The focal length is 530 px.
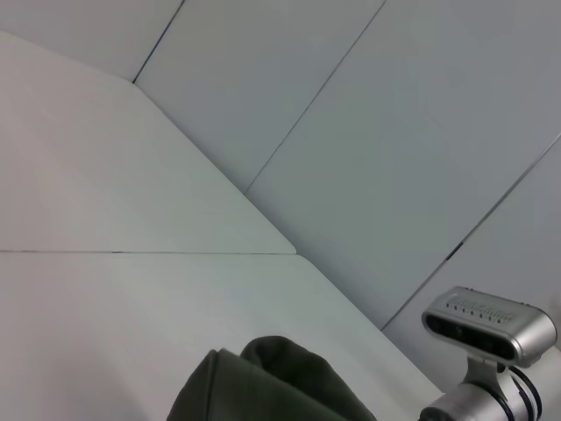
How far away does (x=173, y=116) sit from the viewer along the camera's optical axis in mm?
1183

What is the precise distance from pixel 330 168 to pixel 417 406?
45.0 centimetres

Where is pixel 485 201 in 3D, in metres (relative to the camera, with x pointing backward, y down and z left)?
(-0.891, -0.022, -0.348)

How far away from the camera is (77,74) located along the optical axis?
3.317 ft

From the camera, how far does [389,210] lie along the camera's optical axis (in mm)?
961

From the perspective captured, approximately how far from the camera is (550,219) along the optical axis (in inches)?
33.37

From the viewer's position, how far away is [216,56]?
1136mm

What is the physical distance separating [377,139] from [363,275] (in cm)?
25.0

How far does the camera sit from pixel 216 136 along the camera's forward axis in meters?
1.14

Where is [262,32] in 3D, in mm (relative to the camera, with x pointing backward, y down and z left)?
(-1089, -370, 25)

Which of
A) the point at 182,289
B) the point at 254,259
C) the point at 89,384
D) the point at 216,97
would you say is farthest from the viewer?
the point at 216,97

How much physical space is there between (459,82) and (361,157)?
20.8 centimetres

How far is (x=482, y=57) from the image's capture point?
90.3cm

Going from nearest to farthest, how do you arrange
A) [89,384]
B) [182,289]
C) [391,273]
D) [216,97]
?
[89,384]
[182,289]
[391,273]
[216,97]

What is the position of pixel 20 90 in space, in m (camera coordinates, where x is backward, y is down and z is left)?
(-0.789, -0.181, 0.372)

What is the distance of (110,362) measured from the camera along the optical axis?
0.44 meters

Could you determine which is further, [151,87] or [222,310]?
[151,87]

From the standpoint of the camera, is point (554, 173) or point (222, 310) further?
point (554, 173)

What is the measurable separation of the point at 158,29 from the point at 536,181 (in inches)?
32.28

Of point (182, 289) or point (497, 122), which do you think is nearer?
point (182, 289)

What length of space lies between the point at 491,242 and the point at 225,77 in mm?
617

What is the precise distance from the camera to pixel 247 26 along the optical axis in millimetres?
1103

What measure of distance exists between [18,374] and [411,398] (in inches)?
22.18
